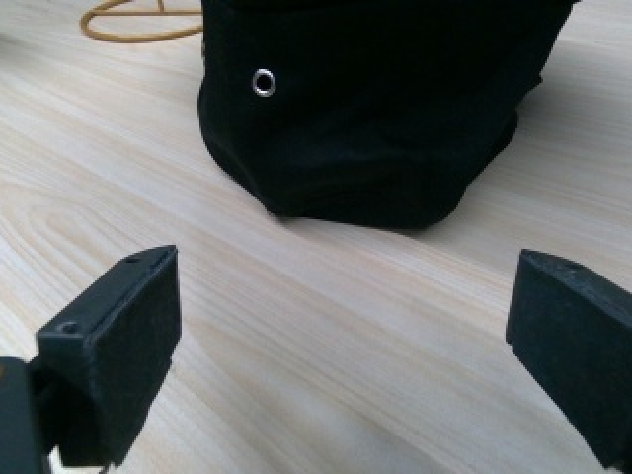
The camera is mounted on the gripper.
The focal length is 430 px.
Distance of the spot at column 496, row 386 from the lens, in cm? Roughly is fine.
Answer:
approximately 14cm
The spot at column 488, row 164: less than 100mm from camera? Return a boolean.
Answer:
false
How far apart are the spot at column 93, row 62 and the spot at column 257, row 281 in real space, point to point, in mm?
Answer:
approximately 292mm
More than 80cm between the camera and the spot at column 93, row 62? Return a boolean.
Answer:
false
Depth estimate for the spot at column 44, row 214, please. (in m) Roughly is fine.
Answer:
approximately 0.21m
